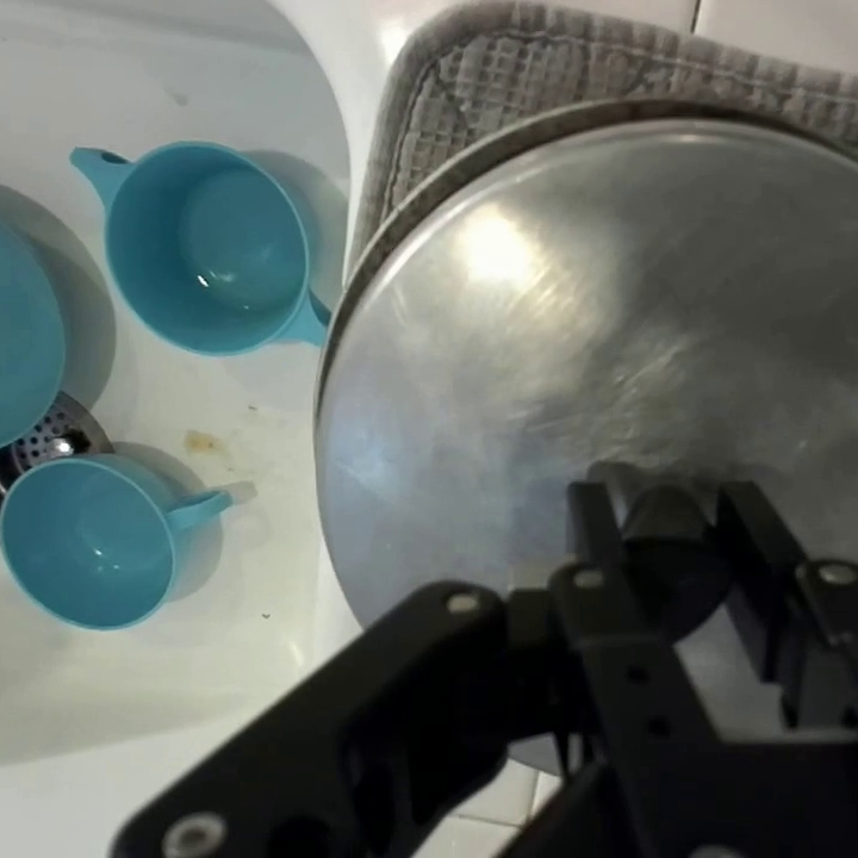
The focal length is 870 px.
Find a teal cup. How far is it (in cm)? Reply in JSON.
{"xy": [95, 520], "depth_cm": 51.7}
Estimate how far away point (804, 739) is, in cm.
9.6
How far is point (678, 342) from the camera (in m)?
0.169
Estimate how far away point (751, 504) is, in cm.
15.4
